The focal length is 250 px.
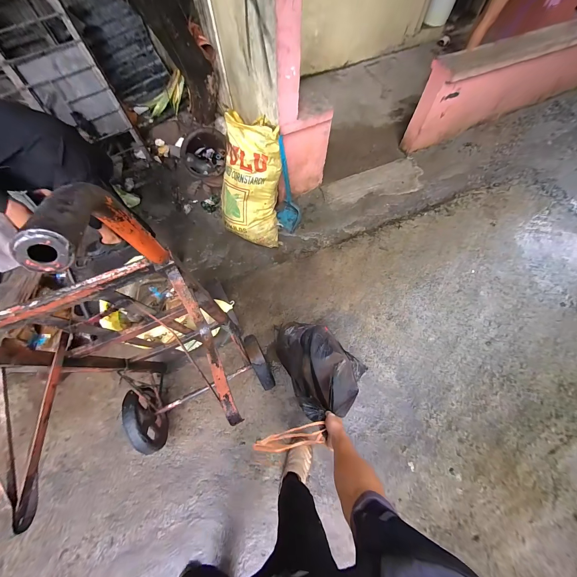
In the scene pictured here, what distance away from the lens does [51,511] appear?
1.15m

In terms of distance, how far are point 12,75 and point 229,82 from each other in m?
1.33

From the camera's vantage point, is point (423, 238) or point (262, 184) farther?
point (423, 238)

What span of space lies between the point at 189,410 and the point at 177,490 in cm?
33.4

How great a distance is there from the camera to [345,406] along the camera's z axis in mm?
1037

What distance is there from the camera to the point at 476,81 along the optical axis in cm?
183.6

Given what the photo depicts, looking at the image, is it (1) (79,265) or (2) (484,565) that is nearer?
(2) (484,565)

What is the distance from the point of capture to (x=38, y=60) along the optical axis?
1614 mm

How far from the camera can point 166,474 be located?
3.970ft

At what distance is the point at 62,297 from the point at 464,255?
2.13 metres

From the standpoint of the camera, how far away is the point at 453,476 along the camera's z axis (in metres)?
1.18

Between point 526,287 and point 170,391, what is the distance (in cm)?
222.5

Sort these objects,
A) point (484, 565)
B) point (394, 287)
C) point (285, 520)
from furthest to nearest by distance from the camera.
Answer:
point (394, 287), point (484, 565), point (285, 520)

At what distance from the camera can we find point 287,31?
1047 mm

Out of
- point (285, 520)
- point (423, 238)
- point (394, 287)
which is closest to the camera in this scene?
point (285, 520)

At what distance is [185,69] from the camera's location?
167.1 cm

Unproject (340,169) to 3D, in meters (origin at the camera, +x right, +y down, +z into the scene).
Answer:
(0.435, -0.988, 2.118)

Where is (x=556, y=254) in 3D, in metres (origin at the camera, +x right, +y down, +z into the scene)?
(1.838, -0.235, 1.745)

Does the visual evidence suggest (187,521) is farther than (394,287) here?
No

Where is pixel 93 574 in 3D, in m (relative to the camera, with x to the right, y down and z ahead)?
(-0.807, 1.185, 1.054)

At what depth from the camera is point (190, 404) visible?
131.8cm

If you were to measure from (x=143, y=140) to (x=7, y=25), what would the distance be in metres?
0.81

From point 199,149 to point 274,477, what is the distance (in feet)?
6.97
